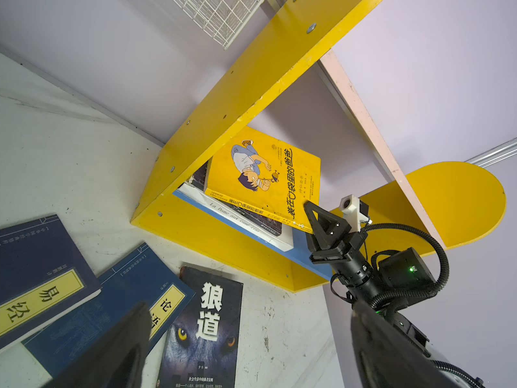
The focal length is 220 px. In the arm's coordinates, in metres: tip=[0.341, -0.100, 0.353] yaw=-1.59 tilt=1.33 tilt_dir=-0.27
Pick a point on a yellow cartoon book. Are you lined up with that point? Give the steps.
Yellow cartoon book: at (262, 174)
Going straight down, the gripper lands at: (54, 381)
Offset right in the picture ≈ 0.119 m
Offset up in the picture ≈ 0.248 m
Picture right, in the arm's axes = (cos(yaw), sin(yaw)) = (cos(-1.59), sin(-1.59)) = (-0.019, -1.000)
Picture up, in the arm's axes = (-sin(yaw), cos(yaw)) = (1.000, -0.019)
Move = offset right × picture right + offset up × picture up = 0.119 × (-0.019, -1.000) + 0.248 × (1.000, -0.019) = (0.246, -0.124) m
Goal = tip + move = (0.341, -0.100) + (0.246, -0.124) = (0.587, -0.224) m
Distance to move = √(0.246² + (-0.124)²) = 0.275 m
Lined up (within 0.02 m)? 0.275 ≥ 0.02, so no
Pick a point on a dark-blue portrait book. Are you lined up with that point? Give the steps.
Dark-blue portrait book: at (140, 279)
Going straight down, the gripper lands at: (54, 381)
Offset right in the picture ≈ 0.052 m
Offset up in the picture ≈ 0.126 m
Picture right, in the arm's axes = (cos(yaw), sin(yaw)) = (cos(-1.59), sin(-1.59)) = (-0.019, -1.000)
Picture up, in the arm's axes = (-sin(yaw), cos(yaw)) = (1.000, -0.019)
Move = offset right × picture right + offset up × picture up = 0.052 × (-0.019, -1.000) + 0.126 × (1.000, -0.019) = (0.125, -0.054) m
Goal = tip + move = (0.341, -0.100) + (0.125, -0.054) = (0.466, -0.154) m
Distance to move = √(0.125² + (-0.054)²) = 0.136 m
Lined up (within 0.02 m)? 0.136 ≥ 0.02, so no
